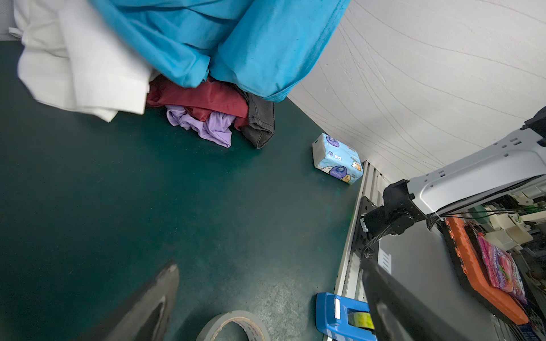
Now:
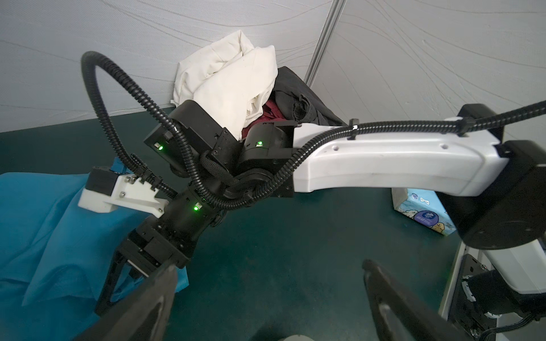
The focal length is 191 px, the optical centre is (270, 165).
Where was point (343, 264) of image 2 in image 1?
[272, 226]
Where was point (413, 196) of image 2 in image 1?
[329, 154]
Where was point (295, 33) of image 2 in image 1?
out of view
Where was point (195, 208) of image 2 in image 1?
moved
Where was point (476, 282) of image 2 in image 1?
[370, 217]
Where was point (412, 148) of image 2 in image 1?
moved
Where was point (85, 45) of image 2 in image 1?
out of view
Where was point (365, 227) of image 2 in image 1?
[291, 187]
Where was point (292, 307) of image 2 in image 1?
[223, 282]
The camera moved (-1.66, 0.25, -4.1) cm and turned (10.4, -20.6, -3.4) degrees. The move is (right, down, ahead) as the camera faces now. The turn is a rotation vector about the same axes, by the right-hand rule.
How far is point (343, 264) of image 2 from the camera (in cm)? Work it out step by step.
Match in image 1: (272, 226)
Lens distortion: small, but non-square pixels can throw off triangulation
Estimated depth ≈ 37.8 cm
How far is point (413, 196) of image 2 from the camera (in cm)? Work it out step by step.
Match in image 1: (329, 154)
Lens distortion: small
Corrected for the turn = (329, 154) rotated by (-10.4, 20.6, 3.4) degrees = (419, 197)
Shift in x = 419 - 413 = 6 px, too small to triangulate
Estimated depth ≈ 48.6 cm
